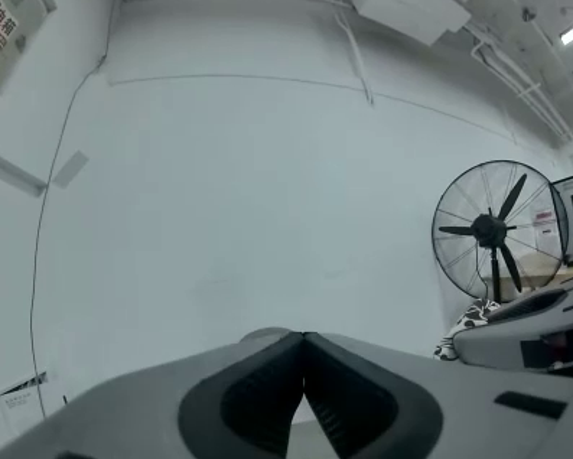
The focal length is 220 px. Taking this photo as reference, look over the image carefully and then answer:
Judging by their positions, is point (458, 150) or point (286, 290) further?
point (458, 150)

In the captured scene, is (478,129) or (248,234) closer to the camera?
(248,234)

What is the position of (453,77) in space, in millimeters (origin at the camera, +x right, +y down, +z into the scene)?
(1995, -1854, 1874)

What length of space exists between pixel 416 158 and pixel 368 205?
24.80 inches

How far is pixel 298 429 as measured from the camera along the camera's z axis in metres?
0.820

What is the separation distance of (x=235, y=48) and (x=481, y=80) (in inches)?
138.96

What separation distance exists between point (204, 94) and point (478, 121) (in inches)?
108.33

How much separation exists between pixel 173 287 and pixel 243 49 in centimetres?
151.9

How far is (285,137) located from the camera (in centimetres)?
115.4

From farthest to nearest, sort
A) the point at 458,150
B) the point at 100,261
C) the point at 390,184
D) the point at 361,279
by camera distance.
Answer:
the point at 458,150 → the point at 390,184 → the point at 361,279 → the point at 100,261

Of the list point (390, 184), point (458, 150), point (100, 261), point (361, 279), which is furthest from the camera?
point (458, 150)

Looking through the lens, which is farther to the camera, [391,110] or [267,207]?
[391,110]

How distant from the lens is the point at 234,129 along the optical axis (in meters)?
1.095

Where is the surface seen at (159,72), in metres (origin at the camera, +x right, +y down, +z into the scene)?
(-0.780, -0.939, 1.053)

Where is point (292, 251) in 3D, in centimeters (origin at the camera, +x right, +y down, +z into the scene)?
(2.7, 10.8, 104.1)

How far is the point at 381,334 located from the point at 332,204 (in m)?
0.765

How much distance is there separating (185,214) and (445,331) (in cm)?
170.1

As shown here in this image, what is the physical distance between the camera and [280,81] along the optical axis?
4.034 ft

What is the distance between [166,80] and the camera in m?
1.057

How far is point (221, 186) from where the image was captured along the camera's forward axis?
1022 mm

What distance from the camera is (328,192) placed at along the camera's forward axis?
1.149m

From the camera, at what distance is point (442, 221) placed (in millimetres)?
1221

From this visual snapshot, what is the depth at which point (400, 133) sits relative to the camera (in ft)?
4.570
